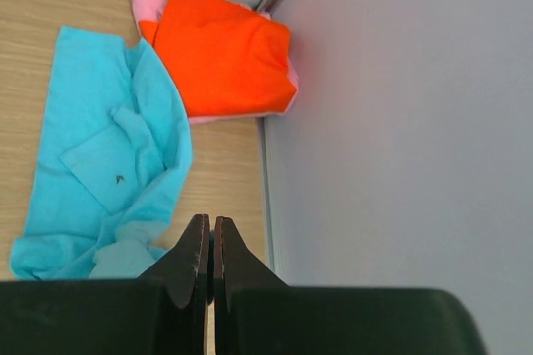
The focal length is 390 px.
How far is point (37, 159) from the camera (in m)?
0.477
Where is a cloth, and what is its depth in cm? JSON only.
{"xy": [114, 160], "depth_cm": 51.0}
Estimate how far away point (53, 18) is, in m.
0.535
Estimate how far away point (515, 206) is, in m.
0.299
